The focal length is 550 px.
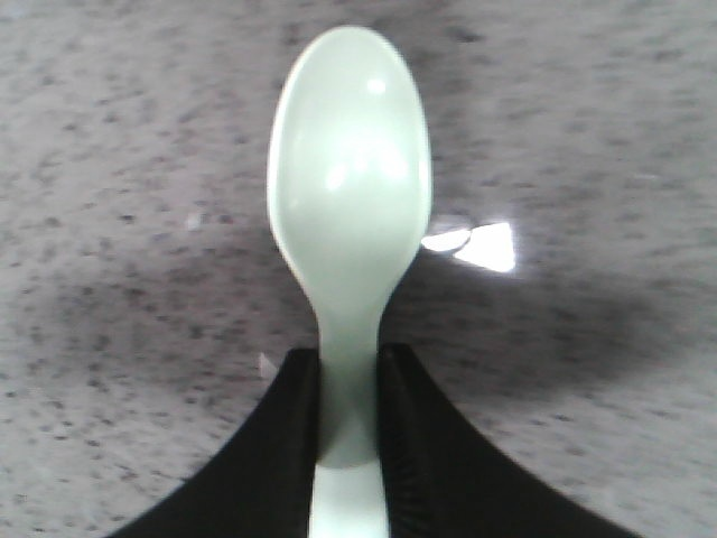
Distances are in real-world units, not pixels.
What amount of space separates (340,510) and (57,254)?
0.09m

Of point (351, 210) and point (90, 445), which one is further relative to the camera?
point (90, 445)

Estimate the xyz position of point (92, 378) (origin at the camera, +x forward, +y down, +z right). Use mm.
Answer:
(141, 34, -64)

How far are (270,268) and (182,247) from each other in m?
0.02

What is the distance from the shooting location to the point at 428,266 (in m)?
0.14

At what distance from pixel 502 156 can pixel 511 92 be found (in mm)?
14

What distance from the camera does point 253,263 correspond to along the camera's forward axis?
0.13 metres

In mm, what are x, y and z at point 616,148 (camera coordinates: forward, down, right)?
(130, -22, 63)

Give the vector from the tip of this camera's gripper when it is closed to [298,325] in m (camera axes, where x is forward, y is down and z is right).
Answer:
(0.017, -0.010, -0.012)

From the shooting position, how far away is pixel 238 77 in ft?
0.41

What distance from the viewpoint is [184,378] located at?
5.54 inches

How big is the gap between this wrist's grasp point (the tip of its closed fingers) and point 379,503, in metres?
0.03

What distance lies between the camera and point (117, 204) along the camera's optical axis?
13.2 centimetres

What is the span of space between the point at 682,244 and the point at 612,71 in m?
0.04

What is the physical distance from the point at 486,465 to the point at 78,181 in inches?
4.28

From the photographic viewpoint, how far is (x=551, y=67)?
0.13m

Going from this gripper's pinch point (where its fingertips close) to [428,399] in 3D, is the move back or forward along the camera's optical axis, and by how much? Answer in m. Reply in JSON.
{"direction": "back", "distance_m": 0.027}

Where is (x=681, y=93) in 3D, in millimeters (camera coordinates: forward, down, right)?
(128, -34, 77)

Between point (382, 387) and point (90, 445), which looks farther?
point (90, 445)

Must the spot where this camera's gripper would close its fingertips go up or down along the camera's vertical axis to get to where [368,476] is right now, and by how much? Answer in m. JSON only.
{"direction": "down", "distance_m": 0.019}

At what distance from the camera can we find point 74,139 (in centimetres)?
12.9

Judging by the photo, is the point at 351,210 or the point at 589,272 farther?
the point at 589,272

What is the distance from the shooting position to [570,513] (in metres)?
0.06

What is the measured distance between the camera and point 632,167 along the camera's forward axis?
0.13 m
